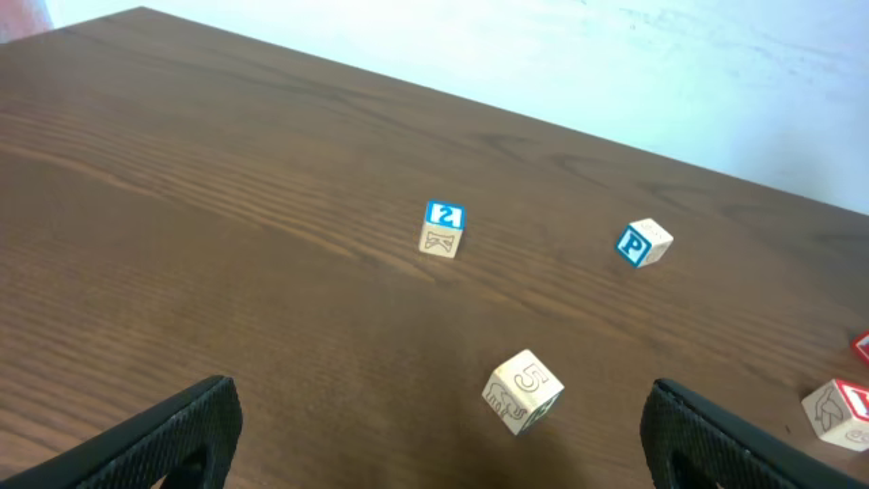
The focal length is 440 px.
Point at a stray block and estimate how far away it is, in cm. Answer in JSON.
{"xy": [837, 402], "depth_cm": 28.2}
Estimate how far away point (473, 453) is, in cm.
23.7
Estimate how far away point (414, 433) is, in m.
0.24
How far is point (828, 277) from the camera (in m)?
0.44
